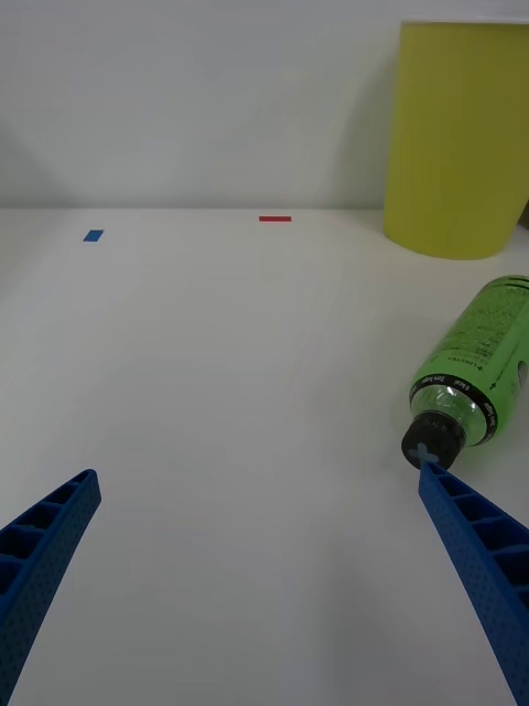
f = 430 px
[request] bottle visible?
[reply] yep
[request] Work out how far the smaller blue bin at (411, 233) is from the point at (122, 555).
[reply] not in this picture
